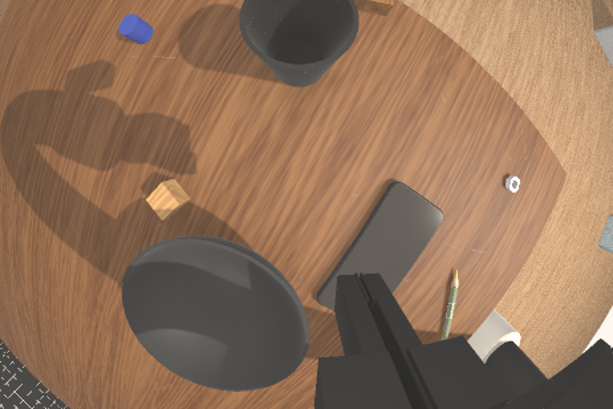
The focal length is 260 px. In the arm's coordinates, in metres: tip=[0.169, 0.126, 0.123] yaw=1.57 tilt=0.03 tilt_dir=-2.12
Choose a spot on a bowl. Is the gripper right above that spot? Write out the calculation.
Bowl: pixel (215, 312)
Going straight down, the gripper lands at: (324, 210)
Offset right in the image: about -0.113 m
Offset up in the image: about -0.115 m
Image right, in the arm's axes = (cos(yaw), sin(yaw)) = (cos(1.57), sin(1.57)) = (0.001, 1.000)
Image up, in the arm's axes = (-sin(yaw), cos(yaw)) = (-1.000, 0.001)
Move = offset right * image right + offset up * image up = -0.113 * (0.001, 1.000) + (-0.115) * (-1.000, 0.001) = (0.115, -0.113) m
New position = tip + move = (0.169, 0.126) + (0.115, -0.113) = (0.284, 0.013) m
Length of the move = sqrt(0.115^2 + (-0.113)^2) = 0.161 m
Lined up (within 0.02 m)? 0.161 >= 0.02, so no
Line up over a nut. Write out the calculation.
Nut: pixel (512, 183)
Going straight down, the gripper lands at: (324, 210)
Offset right in the image: about 0.223 m
Offset up in the image: about 0.025 m
Image right, in the arm's axes = (cos(yaw), sin(yaw)) = (cos(1.57), sin(1.57)) = (0.001, 1.000)
Image up, in the arm's axes = (-sin(yaw), cos(yaw)) = (-1.000, 0.001)
Move = offset right * image right + offset up * image up = 0.223 * (0.001, 1.000) + 0.025 * (-1.000, 0.001) = (-0.025, 0.223) m
New position = tip + move = (0.169, 0.126) + (-0.025, 0.223) = (0.144, 0.349) m
Length of the move = sqrt((-0.025)^2 + 0.223^2) = 0.224 m
Lined up already (within 0.02 m)? 0.224 >= 0.02, so no
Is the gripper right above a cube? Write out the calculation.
Cube: pixel (167, 198)
Going straight down, the gripper lands at: (324, 210)
Offset right in the image: about -0.137 m
Offset up in the image: about 0.016 m
Image right, in the arm's axes = (cos(yaw), sin(yaw)) = (cos(1.57), sin(1.57)) = (0.001, 1.000)
Image up, in the arm's axes = (-sin(yaw), cos(yaw)) = (-1.000, 0.001)
Move = offset right * image right + offset up * image up = -0.137 * (0.001, 1.000) + 0.016 * (-1.000, 0.001) = (-0.016, -0.137) m
New position = tip + move = (0.169, 0.126) + (-0.016, -0.137) = (0.153, -0.011) m
Length of the move = sqrt((-0.016)^2 + (-0.137)^2) = 0.138 m
Lined up (within 0.02 m)? 0.138 >= 0.02, so no
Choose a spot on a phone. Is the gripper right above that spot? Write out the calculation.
Phone: pixel (388, 241)
Going straight down, the gripper lands at: (324, 210)
Offset right in the image: about 0.060 m
Offset up in the image: about -0.029 m
Image right, in the arm's axes = (cos(yaw), sin(yaw)) = (cos(1.57), sin(1.57)) = (0.001, 1.000)
Image up, in the arm's axes = (-sin(yaw), cos(yaw)) = (-1.000, 0.001)
Move = offset right * image right + offset up * image up = 0.060 * (0.001, 1.000) + (-0.029) * (-1.000, 0.001) = (0.029, 0.060) m
New position = tip + move = (0.169, 0.126) + (0.029, 0.060) = (0.198, 0.186) m
Length of the move = sqrt(0.029^2 + 0.060^2) = 0.067 m
Lined up (within 0.02 m)? 0.067 >= 0.02, so no
